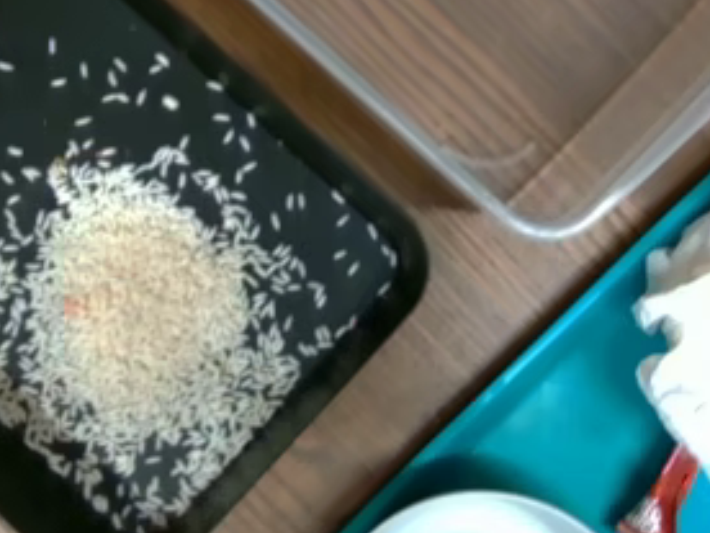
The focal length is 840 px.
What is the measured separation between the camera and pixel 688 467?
0.34m

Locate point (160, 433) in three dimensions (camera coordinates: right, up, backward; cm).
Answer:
(-8.2, -7.0, -34.7)

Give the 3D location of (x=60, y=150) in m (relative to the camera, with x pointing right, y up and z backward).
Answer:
(-0.124, 0.049, -0.344)

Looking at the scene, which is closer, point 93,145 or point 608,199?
point 608,199

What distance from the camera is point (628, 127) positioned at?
34.8 cm

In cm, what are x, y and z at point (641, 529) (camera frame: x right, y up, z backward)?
(11.0, -10.1, -33.0)

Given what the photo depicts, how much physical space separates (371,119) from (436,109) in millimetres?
27

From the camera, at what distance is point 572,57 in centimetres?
34.8

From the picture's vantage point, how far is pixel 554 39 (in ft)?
1.14

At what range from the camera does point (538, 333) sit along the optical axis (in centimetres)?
35.0

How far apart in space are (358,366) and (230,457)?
70 mm

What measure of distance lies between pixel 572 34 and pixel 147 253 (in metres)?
0.20

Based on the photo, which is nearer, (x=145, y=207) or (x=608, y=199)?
(x=608, y=199)

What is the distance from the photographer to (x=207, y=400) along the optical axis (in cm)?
34.7

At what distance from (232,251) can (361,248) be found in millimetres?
53

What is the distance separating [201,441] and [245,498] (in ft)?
0.10

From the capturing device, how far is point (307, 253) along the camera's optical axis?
0.35 metres

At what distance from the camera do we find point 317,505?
1.152 ft

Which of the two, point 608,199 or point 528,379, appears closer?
point 608,199

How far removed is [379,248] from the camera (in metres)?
0.35

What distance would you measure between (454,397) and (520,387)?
0.03m
